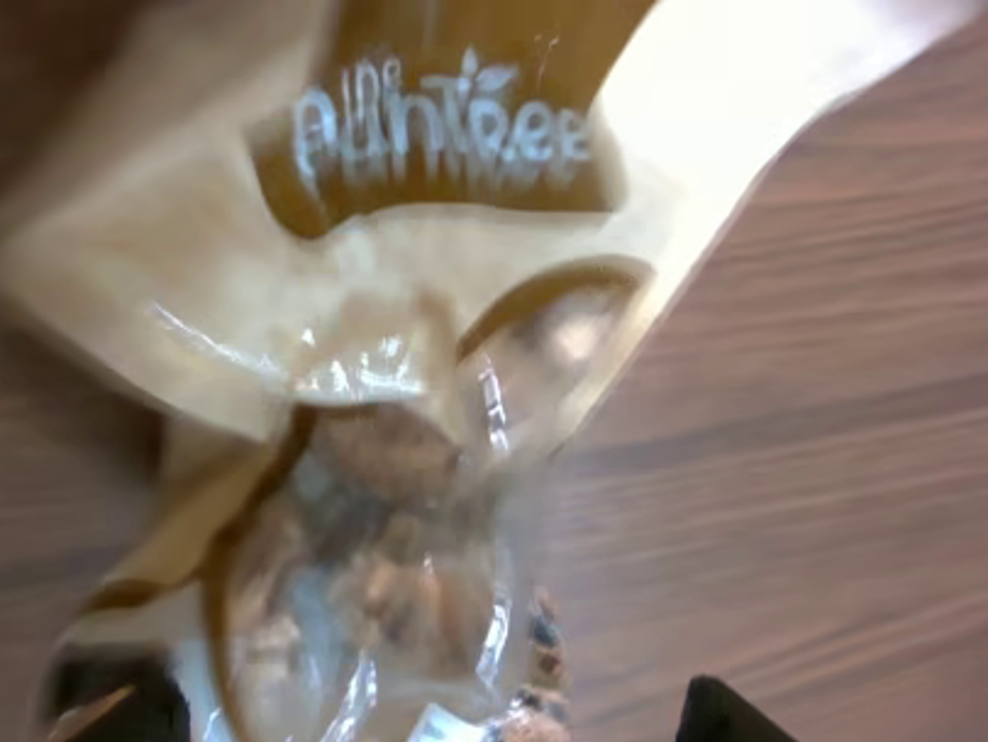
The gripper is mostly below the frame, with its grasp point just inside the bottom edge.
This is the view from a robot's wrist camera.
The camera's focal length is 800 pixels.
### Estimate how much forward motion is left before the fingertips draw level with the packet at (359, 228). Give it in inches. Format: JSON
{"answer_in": 2.3}

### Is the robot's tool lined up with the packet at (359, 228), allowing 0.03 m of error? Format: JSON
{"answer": false}

